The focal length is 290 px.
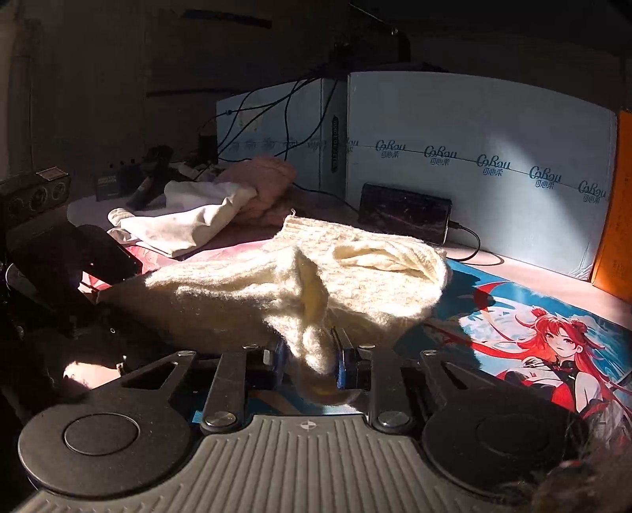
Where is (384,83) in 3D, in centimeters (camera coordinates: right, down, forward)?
(13.0, -29.9, 40.9)

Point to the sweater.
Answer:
(316,284)

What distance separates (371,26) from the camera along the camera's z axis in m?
2.94

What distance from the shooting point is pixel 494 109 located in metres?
0.32

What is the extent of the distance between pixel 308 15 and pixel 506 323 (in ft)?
11.15

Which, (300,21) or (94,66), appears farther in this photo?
(300,21)

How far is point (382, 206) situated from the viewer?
477mm

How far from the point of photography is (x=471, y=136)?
1.183ft

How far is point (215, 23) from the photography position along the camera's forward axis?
1.75 metres

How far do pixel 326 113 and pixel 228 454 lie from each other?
579 mm

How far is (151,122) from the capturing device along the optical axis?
5.816ft

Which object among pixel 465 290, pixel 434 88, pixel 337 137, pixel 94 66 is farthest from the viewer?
pixel 94 66

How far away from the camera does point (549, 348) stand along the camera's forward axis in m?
0.20

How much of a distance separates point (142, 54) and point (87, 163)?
90.4 centimetres

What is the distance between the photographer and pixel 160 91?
172.6 cm

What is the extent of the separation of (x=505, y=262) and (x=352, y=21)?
12.595 ft

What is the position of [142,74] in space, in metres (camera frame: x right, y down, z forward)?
(-1.204, -1.383, 1.566)

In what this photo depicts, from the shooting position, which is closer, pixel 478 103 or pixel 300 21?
pixel 478 103
